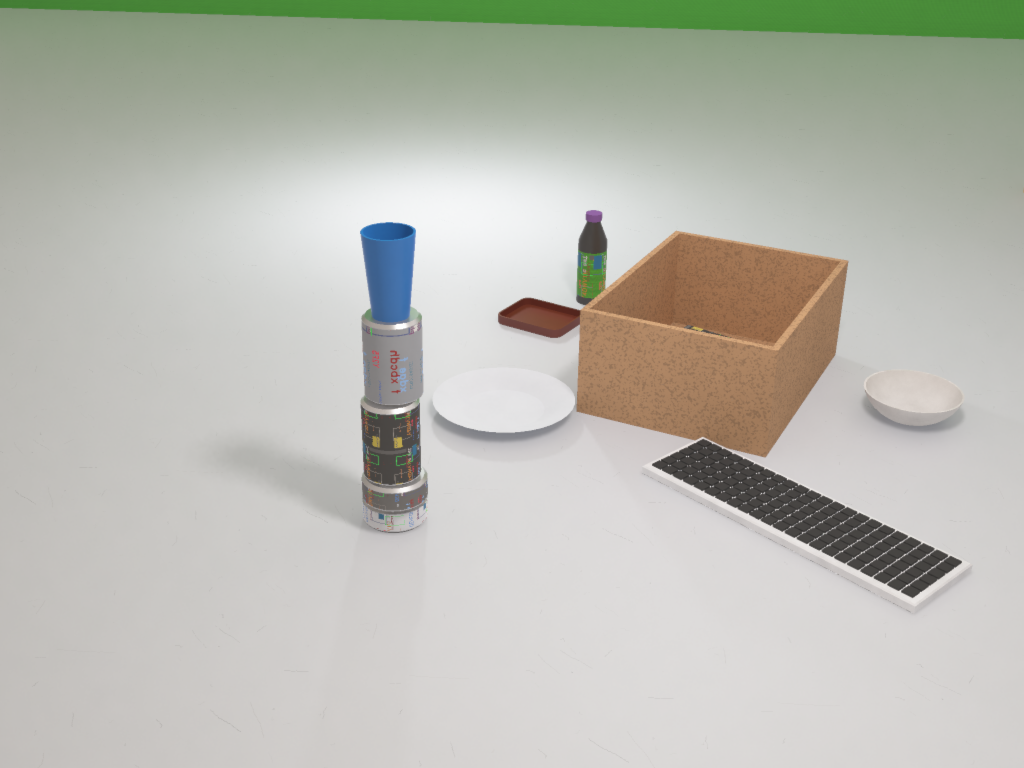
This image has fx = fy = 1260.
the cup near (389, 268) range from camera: 4.9 ft
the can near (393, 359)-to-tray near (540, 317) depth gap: 2.4 ft
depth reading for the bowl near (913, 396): 6.5 ft
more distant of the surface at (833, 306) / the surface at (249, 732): The surface at (833, 306)
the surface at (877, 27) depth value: 15.3 ft
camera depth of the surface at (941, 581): 5.0 ft
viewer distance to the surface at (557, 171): 10.1 ft
